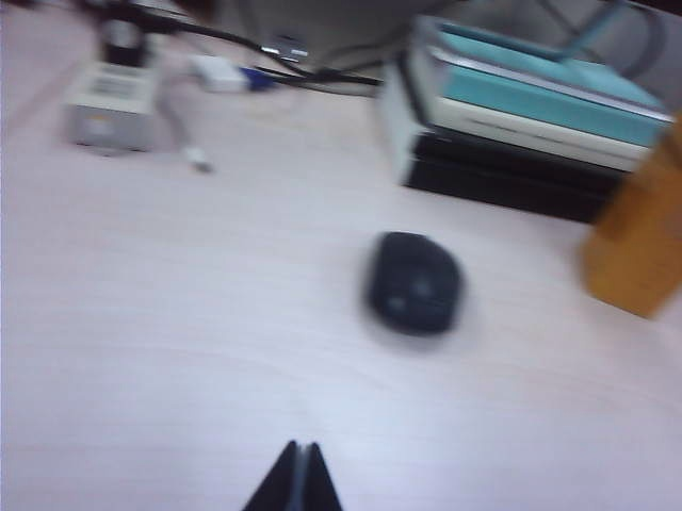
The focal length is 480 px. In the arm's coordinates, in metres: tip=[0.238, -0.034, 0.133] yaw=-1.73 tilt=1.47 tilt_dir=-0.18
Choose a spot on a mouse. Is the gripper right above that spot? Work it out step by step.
Mouse: at (416, 276)
Going straight down, the gripper lands: below the image
Gap right in the image ≈ 0.066 m
Gap up in the image ≈ 0.176 m
Image right, in the arm's axes = (cos(yaw), sin(yaw)) = (cos(-1.73), sin(-1.73)) = (-0.159, -0.987)
Image up, in the arm's axes = (-sin(yaw), cos(yaw)) = (0.987, -0.159)
Move = gap right × image right + gap up × image up = 0.066 × (-0.159, -0.987) + 0.176 × (0.987, -0.159) = (0.163, -0.093) m
Goal = tip + move = (0.238, -0.034) + (0.163, -0.093) = (0.401, -0.127) m
Distance to move = √(0.163² + (-0.093)²) = 0.188 m
Lined up (within 0.02 m)? 0.188 ≥ 0.02, so no
